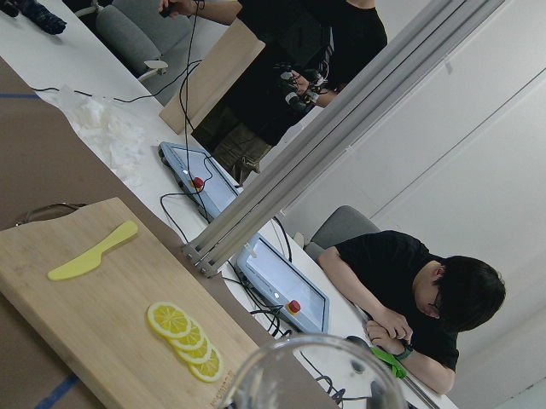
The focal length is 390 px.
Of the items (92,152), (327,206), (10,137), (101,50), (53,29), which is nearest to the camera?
(10,137)

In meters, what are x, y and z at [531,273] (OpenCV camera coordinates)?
(1.555, 0.424, 2.380)

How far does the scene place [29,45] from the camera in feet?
3.250

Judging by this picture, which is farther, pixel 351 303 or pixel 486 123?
pixel 486 123

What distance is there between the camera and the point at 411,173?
2400 mm

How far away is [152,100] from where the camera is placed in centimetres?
132.3

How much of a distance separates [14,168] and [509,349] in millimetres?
2447

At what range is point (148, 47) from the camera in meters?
2.225

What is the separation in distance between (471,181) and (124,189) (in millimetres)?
2194

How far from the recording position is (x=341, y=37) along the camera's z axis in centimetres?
148.6

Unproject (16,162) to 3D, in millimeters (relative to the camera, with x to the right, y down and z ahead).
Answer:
(-349, -55, 534)

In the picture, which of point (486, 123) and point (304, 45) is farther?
point (486, 123)

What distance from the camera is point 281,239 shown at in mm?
1269

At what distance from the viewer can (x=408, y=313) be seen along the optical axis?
1328mm

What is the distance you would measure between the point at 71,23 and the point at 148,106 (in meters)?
0.381

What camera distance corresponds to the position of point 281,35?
1.141 meters

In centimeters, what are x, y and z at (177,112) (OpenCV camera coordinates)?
(-31.1, -28.9, 126.3)

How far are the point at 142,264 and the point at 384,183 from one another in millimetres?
2107

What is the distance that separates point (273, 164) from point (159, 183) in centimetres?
47.9

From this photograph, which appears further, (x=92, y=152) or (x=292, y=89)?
(x=292, y=89)

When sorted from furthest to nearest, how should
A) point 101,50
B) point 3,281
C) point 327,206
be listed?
1. point 327,206
2. point 101,50
3. point 3,281

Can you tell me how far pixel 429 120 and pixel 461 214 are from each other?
0.603 meters

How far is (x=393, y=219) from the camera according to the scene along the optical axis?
249.2 centimetres
